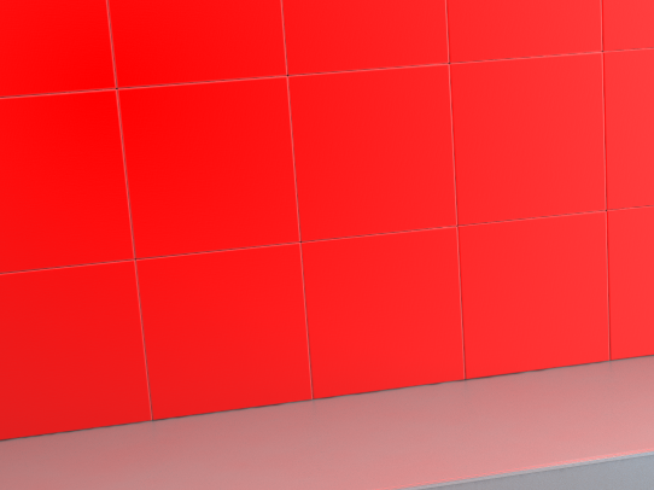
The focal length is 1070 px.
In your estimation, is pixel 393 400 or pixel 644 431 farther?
pixel 393 400

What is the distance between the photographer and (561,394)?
3219 millimetres

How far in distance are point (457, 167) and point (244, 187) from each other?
0.67 metres

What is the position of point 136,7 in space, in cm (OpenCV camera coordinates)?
(-54, -67, 306)

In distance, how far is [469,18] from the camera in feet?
10.7

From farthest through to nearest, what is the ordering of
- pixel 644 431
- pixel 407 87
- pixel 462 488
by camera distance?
pixel 407 87 → pixel 644 431 → pixel 462 488

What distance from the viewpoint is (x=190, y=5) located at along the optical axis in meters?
3.09

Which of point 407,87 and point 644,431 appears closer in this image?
point 644,431

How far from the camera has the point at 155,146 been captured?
313cm

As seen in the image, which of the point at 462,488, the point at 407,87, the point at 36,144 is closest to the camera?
the point at 462,488

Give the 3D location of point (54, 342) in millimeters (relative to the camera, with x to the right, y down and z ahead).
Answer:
(-805, 287, 3146)

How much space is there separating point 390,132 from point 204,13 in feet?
2.15

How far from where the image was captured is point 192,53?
3.11 m

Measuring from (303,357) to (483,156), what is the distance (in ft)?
2.75

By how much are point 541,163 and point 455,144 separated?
11.4 inches

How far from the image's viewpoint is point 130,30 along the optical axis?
307 centimetres

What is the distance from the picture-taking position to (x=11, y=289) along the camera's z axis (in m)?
3.10

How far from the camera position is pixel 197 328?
3228 millimetres

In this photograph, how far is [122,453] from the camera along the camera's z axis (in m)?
2.97

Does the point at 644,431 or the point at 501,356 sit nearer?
the point at 644,431

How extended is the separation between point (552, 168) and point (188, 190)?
3.75 feet

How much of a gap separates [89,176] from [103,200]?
79 millimetres

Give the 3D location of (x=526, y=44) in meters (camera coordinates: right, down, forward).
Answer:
(0.61, -0.62, 3.32)
